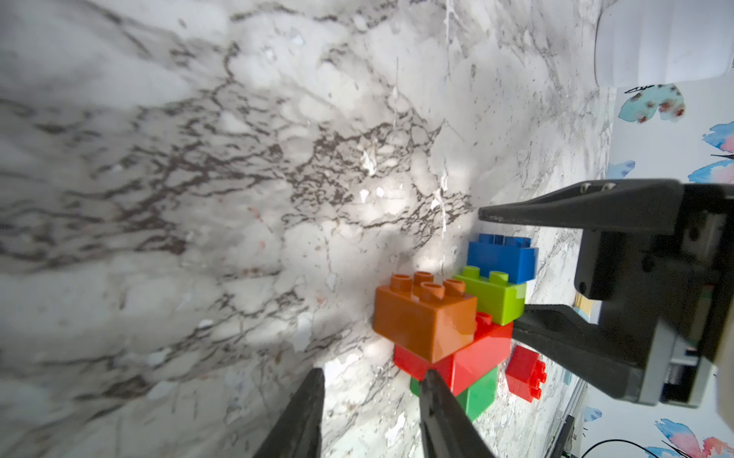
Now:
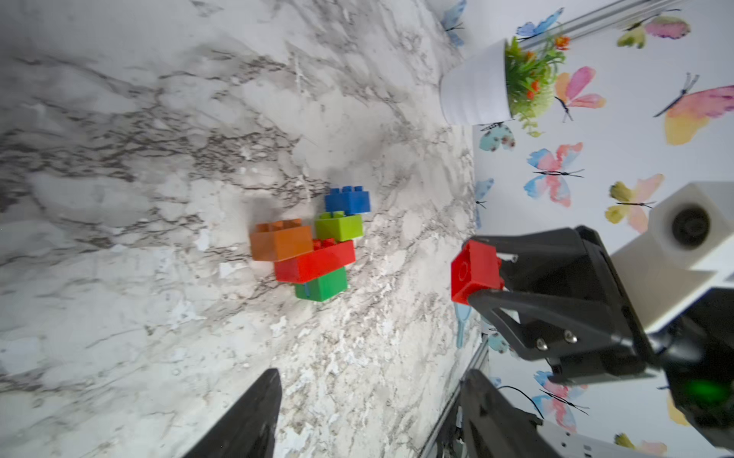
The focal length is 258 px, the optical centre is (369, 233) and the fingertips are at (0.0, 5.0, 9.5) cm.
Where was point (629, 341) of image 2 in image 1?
out of view
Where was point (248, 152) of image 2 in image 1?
[373, 162]
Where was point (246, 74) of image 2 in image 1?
[376, 9]
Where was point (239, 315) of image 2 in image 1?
[347, 434]
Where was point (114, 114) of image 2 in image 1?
[144, 109]
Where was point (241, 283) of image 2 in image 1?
[353, 385]
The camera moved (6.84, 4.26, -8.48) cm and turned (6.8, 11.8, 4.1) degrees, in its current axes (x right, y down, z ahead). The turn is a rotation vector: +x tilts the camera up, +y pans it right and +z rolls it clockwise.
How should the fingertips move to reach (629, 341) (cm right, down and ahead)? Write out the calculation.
Match in image 1: out of view, so can't triangulate
Estimated depth ≈ 13.6 cm
Right of the camera ≈ 13.8 cm
Down from the camera ≈ 5.3 cm
From the fingertips = (right, down, depth) − fingertips = (13.8, 5.3, 13.6) − (0.0, 5.0, 9.5) = (13.8, 0.3, 4.1) cm
If I closed now, would that point be between the fingertips? no
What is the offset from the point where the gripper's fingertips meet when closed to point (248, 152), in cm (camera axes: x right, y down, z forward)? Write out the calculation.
Match in image 1: (373, 162)
Lens distortion: small
Corrected for the turn = (373, 162) rotated by (-6.8, -11.8, -4.1) degrees = (316, 195)
Parallax in x = 316 − 248 = 68 px
Pixels from centre = 316 − 369 = -53 px
Depth = (focal length × move right − pixels from centre × move ahead) ÷ parallax = (258 × 6.84 − (-53) × (-8.48)) ÷ 68 = (1764.72 − 449.44) ÷ 68 = 1315.28 ÷ 68 = 19.3 cm
Right of the camera ≈ -9.1 cm
Down from the camera ≈ -5.7 cm
From the fingertips = (right, down, depth) − fingertips = (-9.1, -5.7, 19.3) − (0.0, 5.0, 9.5) = (-9.1, -10.7, 9.8) cm
If I closed now, would that point be between the fingertips? no
